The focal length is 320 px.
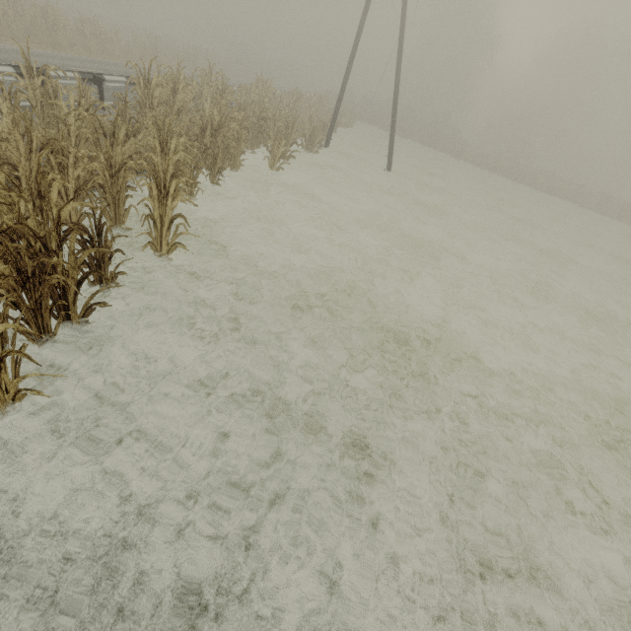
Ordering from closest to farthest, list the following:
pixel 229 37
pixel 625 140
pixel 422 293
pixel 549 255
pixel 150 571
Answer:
1. pixel 150 571
2. pixel 422 293
3. pixel 549 255
4. pixel 625 140
5. pixel 229 37

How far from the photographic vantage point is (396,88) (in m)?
15.4

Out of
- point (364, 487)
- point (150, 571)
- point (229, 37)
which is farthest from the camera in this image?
point (229, 37)

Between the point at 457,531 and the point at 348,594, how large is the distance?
57.0 inches

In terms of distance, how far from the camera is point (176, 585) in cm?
245

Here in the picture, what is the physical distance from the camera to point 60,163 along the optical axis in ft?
15.4

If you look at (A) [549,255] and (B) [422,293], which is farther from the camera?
(A) [549,255]

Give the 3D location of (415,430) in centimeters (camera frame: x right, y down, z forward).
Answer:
(138, 158, 435)

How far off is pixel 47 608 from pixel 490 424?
5305mm

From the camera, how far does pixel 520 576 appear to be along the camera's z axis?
326 cm

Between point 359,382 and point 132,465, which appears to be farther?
point 359,382

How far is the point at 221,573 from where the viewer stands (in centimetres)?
259

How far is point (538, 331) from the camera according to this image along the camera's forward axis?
7969mm

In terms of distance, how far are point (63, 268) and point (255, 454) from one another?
268cm

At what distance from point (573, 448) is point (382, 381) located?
3.24 m

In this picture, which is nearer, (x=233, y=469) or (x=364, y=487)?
(x=233, y=469)

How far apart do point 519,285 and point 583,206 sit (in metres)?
31.6

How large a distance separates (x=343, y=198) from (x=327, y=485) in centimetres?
1084

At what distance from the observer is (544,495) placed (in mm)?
4141

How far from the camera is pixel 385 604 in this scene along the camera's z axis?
2.75 metres

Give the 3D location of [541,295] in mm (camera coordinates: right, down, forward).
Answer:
(7234, -646, 10086)
